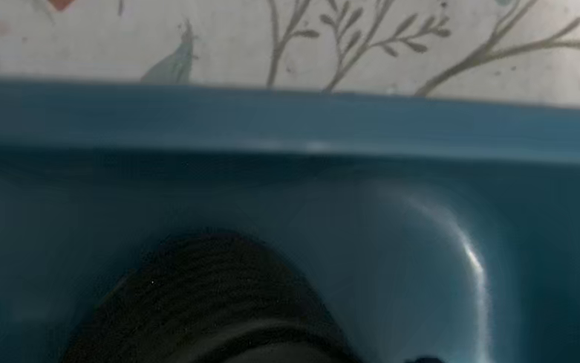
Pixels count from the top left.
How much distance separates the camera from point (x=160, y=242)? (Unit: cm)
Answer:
Around 11.1 cm.
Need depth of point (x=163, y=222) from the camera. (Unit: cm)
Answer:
About 11.0 cm.
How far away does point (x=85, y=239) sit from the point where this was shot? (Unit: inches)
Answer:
Roughly 4.1 in.
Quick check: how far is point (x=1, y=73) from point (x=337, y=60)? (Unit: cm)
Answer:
Looks like 7.7 cm.
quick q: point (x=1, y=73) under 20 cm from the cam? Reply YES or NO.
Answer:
YES.
